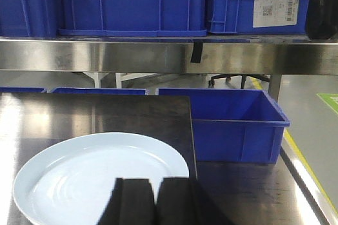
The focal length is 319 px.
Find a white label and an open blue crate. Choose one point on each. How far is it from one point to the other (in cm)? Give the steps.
White label: at (275, 8), depth ~ 73.0 cm
Open blue crate: at (238, 124), depth ~ 109.7 cm
Gap across the image ~ 27.6 cm
Depth gap = 109.7 - 73.0 = 36.7 cm
Total distance = sqrt(gap across the image**2 + depth gap**2) = sqrt(27.6**2 + 36.7**2) = 45.9 cm
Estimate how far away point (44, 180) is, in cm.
36.1
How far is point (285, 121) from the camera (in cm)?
108.8
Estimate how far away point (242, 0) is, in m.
0.725
